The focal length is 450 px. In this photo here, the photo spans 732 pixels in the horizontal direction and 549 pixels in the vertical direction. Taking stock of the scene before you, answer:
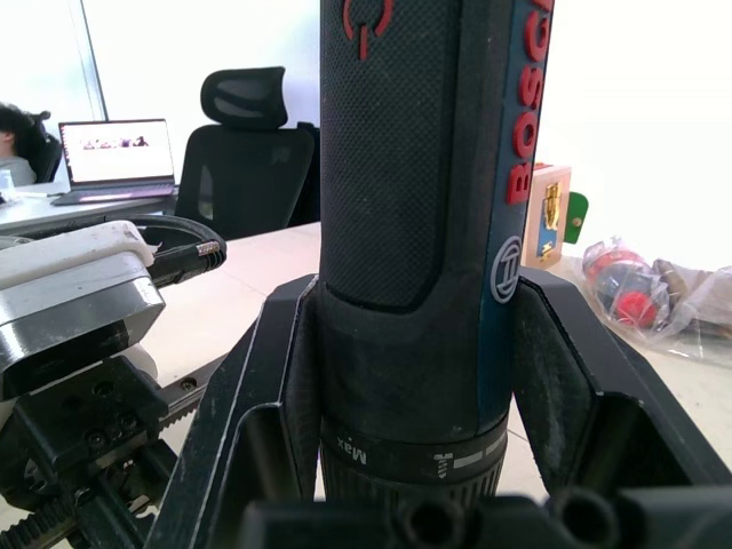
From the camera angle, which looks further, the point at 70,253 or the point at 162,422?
the point at 162,422

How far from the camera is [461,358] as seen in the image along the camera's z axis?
75 millimetres

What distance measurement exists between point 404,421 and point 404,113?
5.1cm

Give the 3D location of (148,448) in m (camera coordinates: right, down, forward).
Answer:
(-0.066, 0.053, 0.134)

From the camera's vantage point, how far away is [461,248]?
0.224ft

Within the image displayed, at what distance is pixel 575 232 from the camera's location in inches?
26.60

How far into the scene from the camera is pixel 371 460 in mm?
83

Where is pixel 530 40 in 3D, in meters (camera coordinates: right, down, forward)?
(0.023, -0.033, 0.063)

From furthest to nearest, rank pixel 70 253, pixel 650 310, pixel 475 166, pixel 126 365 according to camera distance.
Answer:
pixel 650 310 → pixel 126 365 → pixel 70 253 → pixel 475 166

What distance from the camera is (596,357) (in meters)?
0.063

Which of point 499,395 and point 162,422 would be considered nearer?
point 499,395

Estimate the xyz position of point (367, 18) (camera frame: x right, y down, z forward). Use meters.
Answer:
(0.000, -0.036, 0.063)

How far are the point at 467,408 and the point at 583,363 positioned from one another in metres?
0.024

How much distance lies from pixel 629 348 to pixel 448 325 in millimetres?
27

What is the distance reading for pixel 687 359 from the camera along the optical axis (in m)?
0.407

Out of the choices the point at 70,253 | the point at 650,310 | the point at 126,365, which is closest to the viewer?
the point at 70,253

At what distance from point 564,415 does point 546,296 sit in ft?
0.068

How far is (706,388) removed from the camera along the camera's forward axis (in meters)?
0.359

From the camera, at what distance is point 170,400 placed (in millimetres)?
147

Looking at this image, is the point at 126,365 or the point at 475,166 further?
the point at 126,365

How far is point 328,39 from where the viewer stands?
0.069m

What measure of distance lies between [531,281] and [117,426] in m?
0.114

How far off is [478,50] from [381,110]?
0.050 ft
